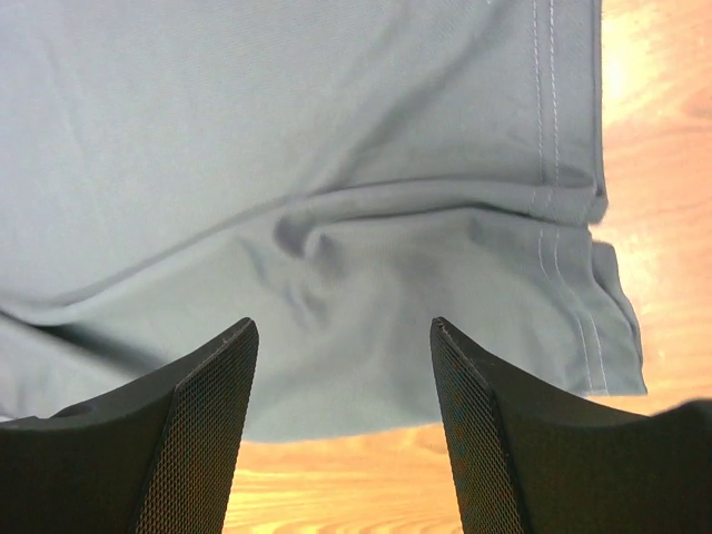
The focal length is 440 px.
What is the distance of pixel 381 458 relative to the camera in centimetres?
26.1

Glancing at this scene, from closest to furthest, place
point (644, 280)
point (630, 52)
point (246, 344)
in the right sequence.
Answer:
point (246, 344)
point (630, 52)
point (644, 280)

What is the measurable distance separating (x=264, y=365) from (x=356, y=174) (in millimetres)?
127

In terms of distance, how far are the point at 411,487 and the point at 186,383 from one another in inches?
8.42

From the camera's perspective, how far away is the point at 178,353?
0.898 ft

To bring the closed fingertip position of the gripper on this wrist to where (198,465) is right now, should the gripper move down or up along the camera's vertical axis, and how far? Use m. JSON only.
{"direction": "down", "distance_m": 0.024}

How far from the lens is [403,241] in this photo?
0.215m

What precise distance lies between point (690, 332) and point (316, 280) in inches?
7.01

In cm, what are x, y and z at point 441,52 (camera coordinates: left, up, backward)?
(-3.5, 9.2, -18.4)

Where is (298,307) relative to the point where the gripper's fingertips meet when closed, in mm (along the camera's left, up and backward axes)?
(27, -1, -92)

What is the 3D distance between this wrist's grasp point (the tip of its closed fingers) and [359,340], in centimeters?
9.2

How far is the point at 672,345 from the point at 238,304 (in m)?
0.220

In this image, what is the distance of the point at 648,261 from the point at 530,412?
158mm

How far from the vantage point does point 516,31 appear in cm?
17.5

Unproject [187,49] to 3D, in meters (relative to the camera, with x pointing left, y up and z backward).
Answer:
(0.084, 0.107, -0.210)

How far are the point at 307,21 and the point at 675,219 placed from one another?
18.1 centimetres

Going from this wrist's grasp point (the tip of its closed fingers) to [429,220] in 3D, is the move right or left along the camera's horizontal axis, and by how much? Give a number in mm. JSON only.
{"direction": "right", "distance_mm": 40}

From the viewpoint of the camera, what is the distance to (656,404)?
20.9 cm

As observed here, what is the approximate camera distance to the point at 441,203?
0.670ft

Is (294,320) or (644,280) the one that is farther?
(294,320)

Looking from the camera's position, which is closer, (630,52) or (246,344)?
(246,344)

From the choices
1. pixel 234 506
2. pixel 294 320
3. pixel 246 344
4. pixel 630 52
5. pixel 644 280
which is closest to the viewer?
pixel 246 344

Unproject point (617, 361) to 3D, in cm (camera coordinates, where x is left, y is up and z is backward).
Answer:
(-12.4, -4.4, -20.7)

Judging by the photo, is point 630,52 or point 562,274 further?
point 562,274

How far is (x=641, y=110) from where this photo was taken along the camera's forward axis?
173 millimetres

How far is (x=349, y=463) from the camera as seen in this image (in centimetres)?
26.9

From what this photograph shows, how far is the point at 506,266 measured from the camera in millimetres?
206
